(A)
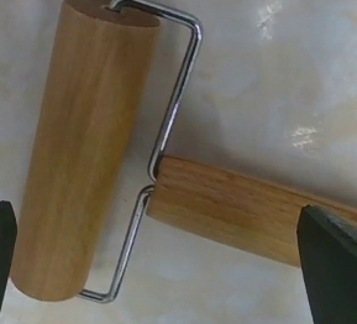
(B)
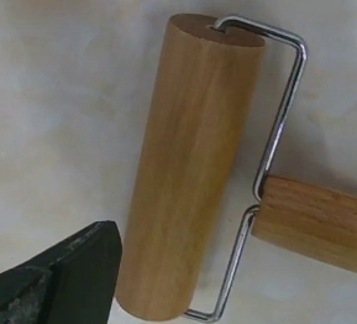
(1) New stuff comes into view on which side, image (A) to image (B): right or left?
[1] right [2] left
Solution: [2]
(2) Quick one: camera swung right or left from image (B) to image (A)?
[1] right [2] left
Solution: [1]
